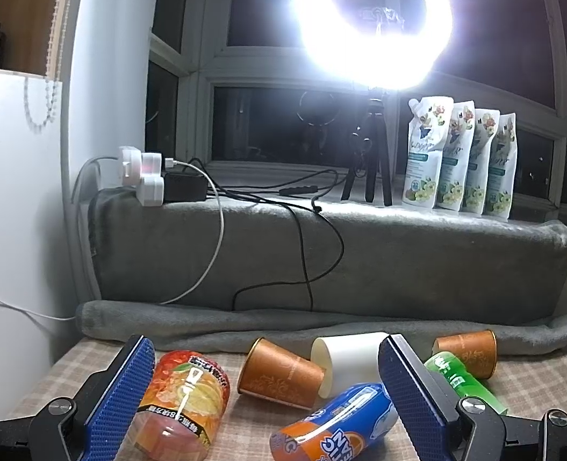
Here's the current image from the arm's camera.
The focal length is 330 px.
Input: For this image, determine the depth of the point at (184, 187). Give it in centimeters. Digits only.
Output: 43.8
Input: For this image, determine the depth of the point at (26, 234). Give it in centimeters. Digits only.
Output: 34.8
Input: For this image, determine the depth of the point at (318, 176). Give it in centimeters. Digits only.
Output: 117.2
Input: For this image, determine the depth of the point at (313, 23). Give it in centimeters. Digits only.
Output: 43.7
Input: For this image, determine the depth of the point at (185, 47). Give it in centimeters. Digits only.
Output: 99.5
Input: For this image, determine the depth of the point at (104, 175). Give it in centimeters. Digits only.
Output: 53.5
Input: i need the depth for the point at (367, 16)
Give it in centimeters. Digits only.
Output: 46.6
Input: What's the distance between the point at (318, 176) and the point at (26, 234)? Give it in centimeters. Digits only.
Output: 96.8
